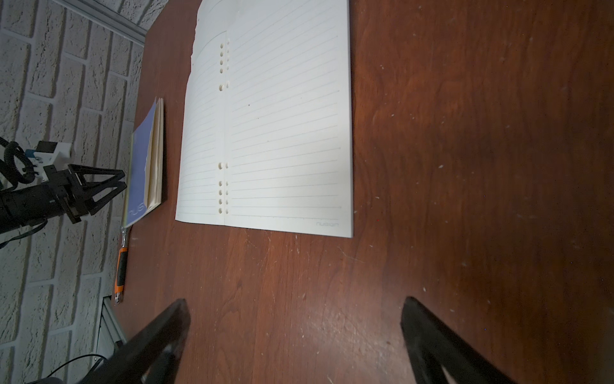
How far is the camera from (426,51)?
125 mm

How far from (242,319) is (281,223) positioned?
103 mm

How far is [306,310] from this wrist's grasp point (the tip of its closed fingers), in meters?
0.08

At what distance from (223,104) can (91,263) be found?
62.2 centimetres

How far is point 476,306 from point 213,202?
250 millimetres

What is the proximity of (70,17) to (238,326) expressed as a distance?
813 millimetres

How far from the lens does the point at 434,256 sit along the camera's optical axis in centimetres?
11.4

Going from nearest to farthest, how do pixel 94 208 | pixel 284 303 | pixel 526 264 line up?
1. pixel 526 264
2. pixel 284 303
3. pixel 94 208

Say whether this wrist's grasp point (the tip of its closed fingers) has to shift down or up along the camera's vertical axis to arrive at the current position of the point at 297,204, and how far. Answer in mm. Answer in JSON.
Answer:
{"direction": "up", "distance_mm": 39}

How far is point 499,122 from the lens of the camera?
0.10 metres

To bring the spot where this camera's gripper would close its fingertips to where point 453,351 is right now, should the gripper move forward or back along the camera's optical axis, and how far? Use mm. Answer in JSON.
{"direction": "back", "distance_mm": 29}

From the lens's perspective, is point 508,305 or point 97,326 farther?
point 97,326

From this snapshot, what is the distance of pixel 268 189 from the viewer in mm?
200

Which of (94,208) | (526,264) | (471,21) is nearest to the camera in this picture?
(526,264)

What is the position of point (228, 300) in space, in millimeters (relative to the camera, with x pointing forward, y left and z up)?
(229, 75, -110)

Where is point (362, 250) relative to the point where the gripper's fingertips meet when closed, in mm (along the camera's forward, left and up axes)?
(45, -41, 14)

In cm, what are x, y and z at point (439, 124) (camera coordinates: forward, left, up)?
(11.8, -7.8, 3.3)

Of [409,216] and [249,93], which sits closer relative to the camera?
[409,216]

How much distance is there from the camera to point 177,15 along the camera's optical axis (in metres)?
0.42

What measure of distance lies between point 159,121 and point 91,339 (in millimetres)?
597

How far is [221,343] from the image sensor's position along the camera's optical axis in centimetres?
22.9

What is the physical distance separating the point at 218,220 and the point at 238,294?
8.0cm

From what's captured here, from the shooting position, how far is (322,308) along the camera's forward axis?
0.15m

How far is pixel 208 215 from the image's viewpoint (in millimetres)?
266

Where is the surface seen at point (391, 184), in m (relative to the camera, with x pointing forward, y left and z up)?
(0.132, -0.057, 0.003)

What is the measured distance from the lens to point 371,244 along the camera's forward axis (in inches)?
5.36
